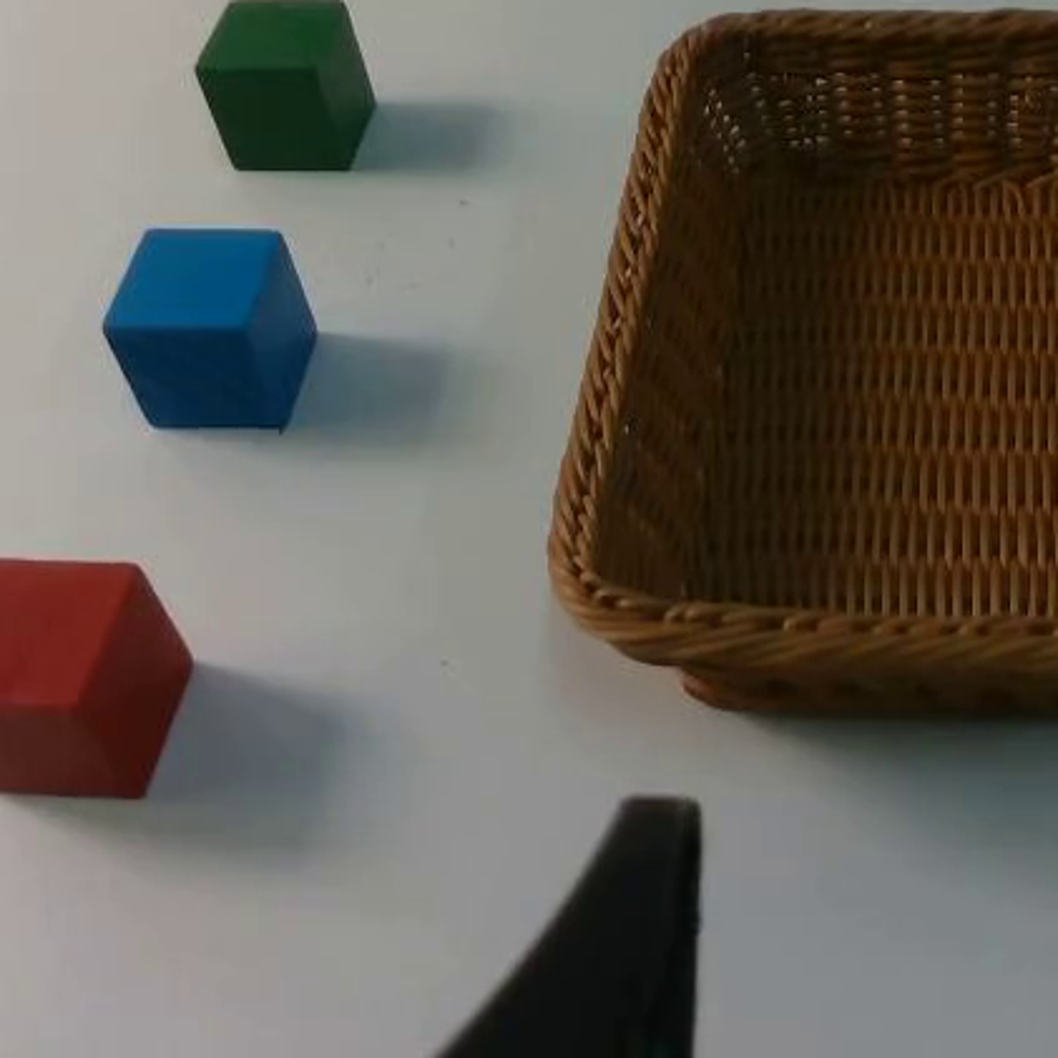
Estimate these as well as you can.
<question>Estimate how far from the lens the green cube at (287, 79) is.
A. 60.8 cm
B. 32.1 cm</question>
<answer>A</answer>
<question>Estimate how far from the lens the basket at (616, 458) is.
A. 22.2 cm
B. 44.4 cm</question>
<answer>B</answer>
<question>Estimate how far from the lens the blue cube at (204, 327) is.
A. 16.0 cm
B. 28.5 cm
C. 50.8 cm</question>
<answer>C</answer>
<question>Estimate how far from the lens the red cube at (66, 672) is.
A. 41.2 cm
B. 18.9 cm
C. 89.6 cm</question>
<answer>A</answer>
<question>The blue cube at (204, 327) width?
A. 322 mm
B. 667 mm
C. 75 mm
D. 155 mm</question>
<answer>C</answer>
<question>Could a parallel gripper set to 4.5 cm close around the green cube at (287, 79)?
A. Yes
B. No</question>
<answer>B</answer>
